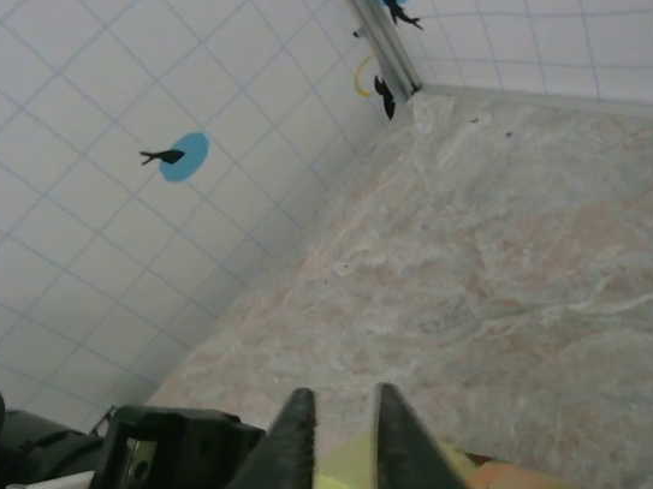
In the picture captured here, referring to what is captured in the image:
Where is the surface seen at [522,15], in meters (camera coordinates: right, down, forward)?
(0.247, -0.290, 0.580)

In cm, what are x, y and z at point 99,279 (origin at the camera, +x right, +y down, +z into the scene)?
(-31.9, 4.9, 66.4)

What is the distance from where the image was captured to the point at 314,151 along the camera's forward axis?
2.631 ft

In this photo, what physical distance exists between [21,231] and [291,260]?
0.356 m

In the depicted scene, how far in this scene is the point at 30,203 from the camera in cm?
58.8

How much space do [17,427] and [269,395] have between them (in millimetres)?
393

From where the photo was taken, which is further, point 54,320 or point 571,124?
point 54,320

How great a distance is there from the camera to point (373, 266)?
618 millimetres

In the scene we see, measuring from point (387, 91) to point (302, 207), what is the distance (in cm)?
26.3

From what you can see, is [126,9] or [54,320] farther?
[54,320]

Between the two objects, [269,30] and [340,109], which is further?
[340,109]

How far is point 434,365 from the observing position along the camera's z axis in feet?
1.598

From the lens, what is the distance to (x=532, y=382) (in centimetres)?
42.3

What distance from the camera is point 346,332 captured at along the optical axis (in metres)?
0.577

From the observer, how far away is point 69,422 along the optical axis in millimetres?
705

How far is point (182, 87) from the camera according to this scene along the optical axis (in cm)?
64.6

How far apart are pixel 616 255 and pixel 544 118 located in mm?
239
